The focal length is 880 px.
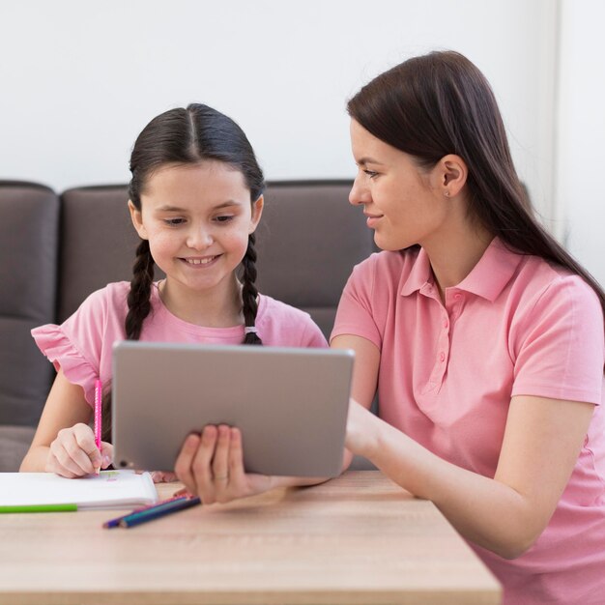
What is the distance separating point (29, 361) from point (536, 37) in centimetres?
157

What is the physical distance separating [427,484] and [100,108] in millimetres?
1722

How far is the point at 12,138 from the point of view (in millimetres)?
2443

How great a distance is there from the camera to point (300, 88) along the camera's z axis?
242 centimetres

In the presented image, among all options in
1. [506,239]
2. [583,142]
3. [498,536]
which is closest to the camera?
[498,536]

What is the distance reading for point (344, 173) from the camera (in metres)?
2.43

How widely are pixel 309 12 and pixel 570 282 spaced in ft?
4.74

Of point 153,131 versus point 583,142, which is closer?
point 153,131

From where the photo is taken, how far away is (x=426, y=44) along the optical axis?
7.80 ft

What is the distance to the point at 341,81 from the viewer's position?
2.41 m

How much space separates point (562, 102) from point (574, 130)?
0.52ft

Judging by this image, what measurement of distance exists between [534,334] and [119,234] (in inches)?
47.2

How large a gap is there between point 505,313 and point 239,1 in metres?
1.50

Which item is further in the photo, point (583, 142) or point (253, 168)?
point (583, 142)

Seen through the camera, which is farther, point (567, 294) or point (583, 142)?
point (583, 142)

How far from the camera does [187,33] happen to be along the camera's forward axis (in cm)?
242

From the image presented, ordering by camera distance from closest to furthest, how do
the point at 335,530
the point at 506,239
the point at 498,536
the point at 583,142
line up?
the point at 335,530, the point at 498,536, the point at 506,239, the point at 583,142

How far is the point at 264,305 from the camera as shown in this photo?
1639mm

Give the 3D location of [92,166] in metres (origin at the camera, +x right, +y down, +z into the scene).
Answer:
(-0.58, -0.37, 2.44)

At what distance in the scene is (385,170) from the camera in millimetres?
1308

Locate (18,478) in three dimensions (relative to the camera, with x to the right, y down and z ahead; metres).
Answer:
(-0.36, 0.22, 1.13)

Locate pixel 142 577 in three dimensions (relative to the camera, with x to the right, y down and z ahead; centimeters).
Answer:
(-14, 24, 77)

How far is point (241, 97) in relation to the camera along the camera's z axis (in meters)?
2.42
